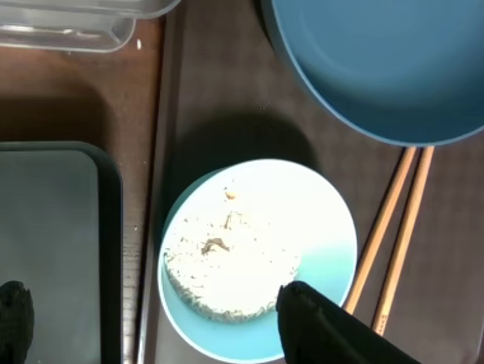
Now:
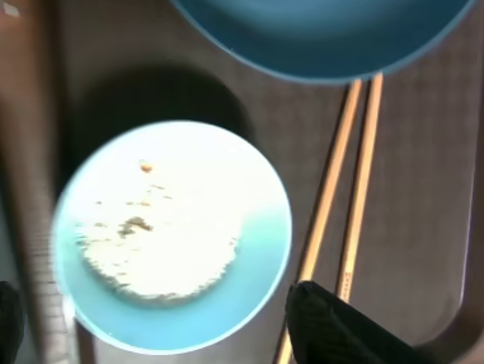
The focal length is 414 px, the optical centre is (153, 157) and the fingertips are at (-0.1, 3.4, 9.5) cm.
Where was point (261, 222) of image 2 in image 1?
[320, 255]
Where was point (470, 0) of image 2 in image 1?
out of view
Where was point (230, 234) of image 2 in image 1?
[292, 264]
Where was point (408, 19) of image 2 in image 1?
[468, 103]
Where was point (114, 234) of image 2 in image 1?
[197, 251]
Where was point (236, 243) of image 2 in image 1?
[296, 273]
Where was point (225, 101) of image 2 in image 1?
[303, 147]
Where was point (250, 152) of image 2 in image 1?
[328, 189]
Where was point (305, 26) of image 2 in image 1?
[378, 93]
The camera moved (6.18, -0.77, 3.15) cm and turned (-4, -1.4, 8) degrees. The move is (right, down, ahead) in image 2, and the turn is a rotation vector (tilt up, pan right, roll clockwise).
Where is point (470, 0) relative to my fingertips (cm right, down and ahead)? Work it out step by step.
Match in image 1: out of view, so can't triangulate
Depth ≈ 20.4 cm
Right of the camera ≈ 15.9 cm
Down from the camera ≈ -7.8 cm
Offset = (right, down, depth) - fingertips = (15.9, -7.8, 20.4) - (-0.1, 3.4, 9.5) = (16.0, -11.2, 10.9) cm
Is that point where the fingertips would close? no
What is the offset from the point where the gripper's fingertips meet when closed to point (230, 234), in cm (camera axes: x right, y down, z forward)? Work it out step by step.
Match in image 1: (292, 264)
Lens distortion: small
Without the rotation = (292, 264) rotated by (4, 1.4, -8) degrees = (313, 214)
Shift in x = 313 - 230 = 83 px
Pixels from centre = 313 - 153 = 160 px
Depth = (focal length × move right - pixels from centre × move ahead) / shift = (414 × 6.18 - 160 × 3.15) / 83 = (2558.52 - 504) / 83 = 2054.52 / 83 = 24.8 cm
Right of the camera = (x - centre x) × depth / focal length = (230 - 153) × 24.8 / 414 = 4.6 cm
Down from the camera = (y - centre y) × depth / focal length = (234 - 157) × 24.8 / 414 = 4.6 cm
Offset = (right, down, depth) - fingertips = (4.6, 4.6, 24.8) - (-0.1, 3.4, 9.5) = (4.7, 1.2, 15.3) cm
Is that point where the fingertips would close? no
